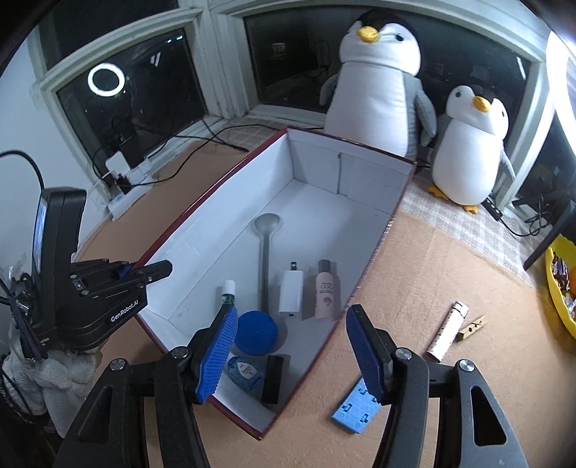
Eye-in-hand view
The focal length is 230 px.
the pink bottle at [326, 292] depth estimate ... 237 mm
lens-to-charger at [290, 294] distance ... 224 mm
estimated depth of the grey spoon at [267, 252] ... 299 mm
distance between the big penguin at [378, 82] and the black block at [272, 377] ... 401 mm
the clothespin at [472, 327] camera distance ... 189 mm
the small penguin at [470, 145] depth value ... 237 mm
closer: the white cylinder at [447, 331] or the blue plate at [358, 408] ... the blue plate
